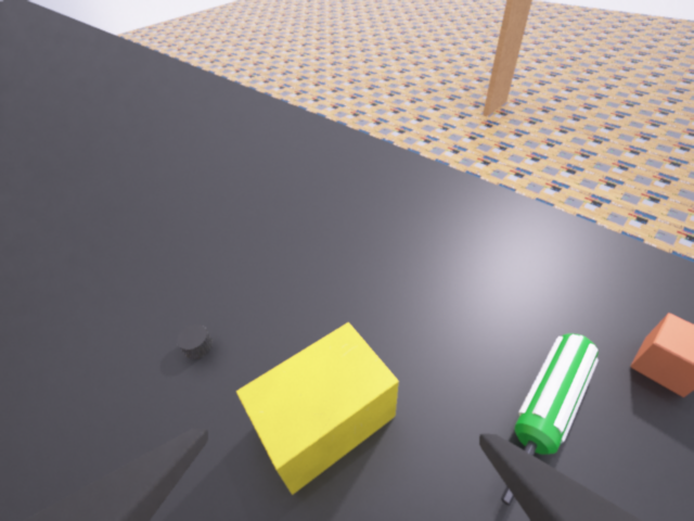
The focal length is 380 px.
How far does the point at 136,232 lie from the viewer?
336mm

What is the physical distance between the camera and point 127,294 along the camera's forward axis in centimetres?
28.7

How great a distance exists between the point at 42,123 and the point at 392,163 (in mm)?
463

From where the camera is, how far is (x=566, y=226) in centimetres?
31.2

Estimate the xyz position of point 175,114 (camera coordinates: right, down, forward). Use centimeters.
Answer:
(-22.3, -18.9, 49.6)

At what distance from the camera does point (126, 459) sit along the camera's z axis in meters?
0.206

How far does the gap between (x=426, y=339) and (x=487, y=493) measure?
8.9cm

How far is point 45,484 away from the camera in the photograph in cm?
19.9

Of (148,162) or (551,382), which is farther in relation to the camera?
(148,162)

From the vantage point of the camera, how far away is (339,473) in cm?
19.5

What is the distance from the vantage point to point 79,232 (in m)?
0.340

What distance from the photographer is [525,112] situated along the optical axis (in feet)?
7.283

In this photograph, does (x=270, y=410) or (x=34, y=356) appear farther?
(x=34, y=356)

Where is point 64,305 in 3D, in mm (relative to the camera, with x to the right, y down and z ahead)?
(-209, 33, 283)

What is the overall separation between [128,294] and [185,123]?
27.6cm

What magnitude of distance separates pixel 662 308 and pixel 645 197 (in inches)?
70.16

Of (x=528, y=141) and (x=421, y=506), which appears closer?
(x=421, y=506)
